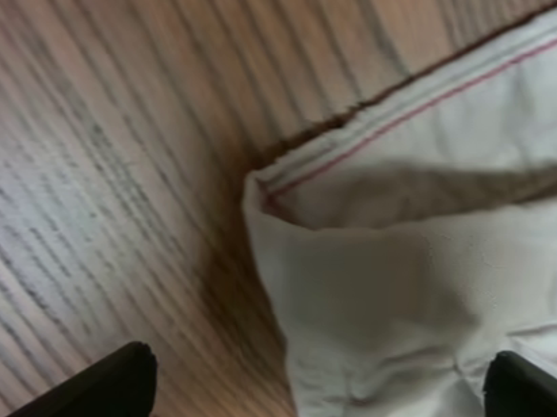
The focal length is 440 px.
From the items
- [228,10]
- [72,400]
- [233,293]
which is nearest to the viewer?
[72,400]

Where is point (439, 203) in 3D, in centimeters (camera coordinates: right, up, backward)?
(4.1, 0.1, -10.9)

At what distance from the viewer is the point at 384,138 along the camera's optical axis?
0.350 feet

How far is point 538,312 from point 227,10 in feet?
0.353

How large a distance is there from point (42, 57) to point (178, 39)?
2.9 centimetres

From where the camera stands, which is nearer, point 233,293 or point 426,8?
point 426,8

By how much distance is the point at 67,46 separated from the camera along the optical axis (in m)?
0.100

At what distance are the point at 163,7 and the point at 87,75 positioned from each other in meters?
0.022

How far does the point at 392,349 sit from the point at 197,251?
0.056m

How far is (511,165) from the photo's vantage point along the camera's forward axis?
109 millimetres

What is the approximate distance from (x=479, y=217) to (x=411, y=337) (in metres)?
0.035

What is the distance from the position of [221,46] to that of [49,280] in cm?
7.2

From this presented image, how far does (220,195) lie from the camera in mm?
111

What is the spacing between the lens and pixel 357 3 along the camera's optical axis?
0.320ft

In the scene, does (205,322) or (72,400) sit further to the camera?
(205,322)

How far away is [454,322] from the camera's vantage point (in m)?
0.110

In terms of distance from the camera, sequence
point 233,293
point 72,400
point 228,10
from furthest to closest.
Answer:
point 233,293 → point 228,10 → point 72,400

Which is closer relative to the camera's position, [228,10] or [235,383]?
[228,10]

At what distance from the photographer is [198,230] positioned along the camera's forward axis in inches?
4.46

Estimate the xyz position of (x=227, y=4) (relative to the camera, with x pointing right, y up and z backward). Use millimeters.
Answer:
(-11, 44, -98)

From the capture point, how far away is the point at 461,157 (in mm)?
108

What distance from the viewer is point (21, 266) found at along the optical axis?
0.115 meters

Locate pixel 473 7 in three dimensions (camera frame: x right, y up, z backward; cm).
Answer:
(4.5, 4.7, -9.8)
